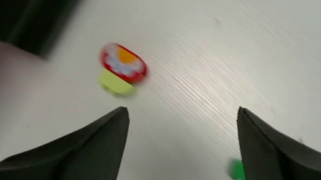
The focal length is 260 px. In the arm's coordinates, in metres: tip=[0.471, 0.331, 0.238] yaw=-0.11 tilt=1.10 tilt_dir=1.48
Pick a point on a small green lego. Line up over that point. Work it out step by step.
Small green lego: at (237, 170)
Where the gripper would land: (194, 128)
Error right in the image ≈ 0.057 m
Error up in the image ≈ -0.054 m
Image right, in the arm's axes = (cos(yaw), sin(yaw)) = (cos(-0.11), sin(-0.11)) = (0.994, -0.110)
Image up, in the arm's axes = (-sin(yaw), cos(yaw)) = (0.110, 0.994)
Move = error right * image right + error up * image up = 0.057 * (0.994, -0.110) + (-0.054) * (0.110, 0.994) = (0.051, -0.060) m
Goal = tip + move = (0.471, 0.331) + (0.051, -0.060) = (0.522, 0.271) m
Length of the move = sqrt(0.051^2 + (-0.060)^2) = 0.079 m
Already lined up (within 0.02 m)? 0.079 >= 0.02, so no
